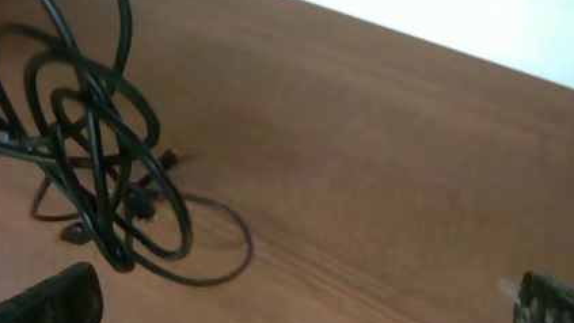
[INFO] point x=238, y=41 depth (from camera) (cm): 65.4
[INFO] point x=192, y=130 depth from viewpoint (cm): 55.8
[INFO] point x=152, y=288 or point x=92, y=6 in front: point x=152, y=288
